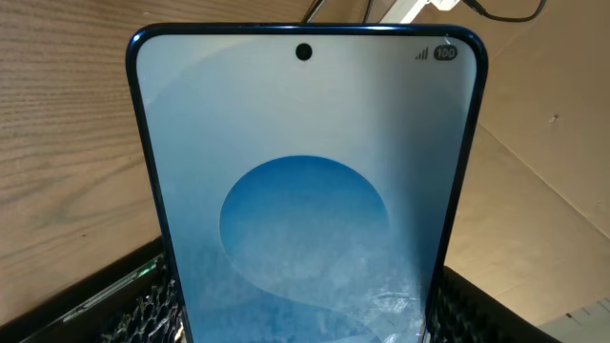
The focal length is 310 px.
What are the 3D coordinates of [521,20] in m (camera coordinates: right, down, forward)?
(0.485, -0.343, 0.692)

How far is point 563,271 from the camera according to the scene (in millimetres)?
779

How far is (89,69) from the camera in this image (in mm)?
142

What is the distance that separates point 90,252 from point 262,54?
313 mm

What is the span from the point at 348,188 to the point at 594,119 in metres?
0.880

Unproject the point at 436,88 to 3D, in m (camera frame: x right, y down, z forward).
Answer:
(0.027, -0.018, 0.065)

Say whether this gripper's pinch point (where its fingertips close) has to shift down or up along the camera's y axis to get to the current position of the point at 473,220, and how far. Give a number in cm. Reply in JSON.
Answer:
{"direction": "down", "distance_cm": 10.0}

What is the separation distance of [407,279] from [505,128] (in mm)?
829

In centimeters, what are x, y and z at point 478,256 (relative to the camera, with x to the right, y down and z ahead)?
(48.2, 23.8, 86.3)

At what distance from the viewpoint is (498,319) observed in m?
0.062

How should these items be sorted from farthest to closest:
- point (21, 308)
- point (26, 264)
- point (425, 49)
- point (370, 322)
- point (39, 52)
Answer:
point (21, 308)
point (26, 264)
point (39, 52)
point (370, 322)
point (425, 49)

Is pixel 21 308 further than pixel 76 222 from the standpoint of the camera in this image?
Yes

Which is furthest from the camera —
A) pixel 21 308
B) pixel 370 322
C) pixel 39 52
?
pixel 21 308

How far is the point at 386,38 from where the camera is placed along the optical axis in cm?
6.2

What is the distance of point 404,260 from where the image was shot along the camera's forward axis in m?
0.082

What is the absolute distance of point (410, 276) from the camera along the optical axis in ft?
0.273

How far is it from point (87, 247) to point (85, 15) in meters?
0.227

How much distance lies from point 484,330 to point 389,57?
61 millimetres

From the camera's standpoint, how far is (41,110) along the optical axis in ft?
0.457

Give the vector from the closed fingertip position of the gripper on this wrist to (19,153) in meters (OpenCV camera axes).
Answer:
(-0.138, -0.042, 0.053)

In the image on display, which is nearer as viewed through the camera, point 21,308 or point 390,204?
point 390,204

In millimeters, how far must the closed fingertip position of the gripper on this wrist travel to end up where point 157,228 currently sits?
342

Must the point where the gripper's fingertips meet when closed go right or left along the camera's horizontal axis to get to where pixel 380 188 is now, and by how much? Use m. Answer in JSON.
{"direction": "right", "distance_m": 0.019}

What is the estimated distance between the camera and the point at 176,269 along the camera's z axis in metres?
0.083

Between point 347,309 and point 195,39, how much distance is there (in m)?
0.079

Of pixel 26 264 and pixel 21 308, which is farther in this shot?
pixel 21 308

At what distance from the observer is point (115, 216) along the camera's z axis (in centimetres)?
27.3
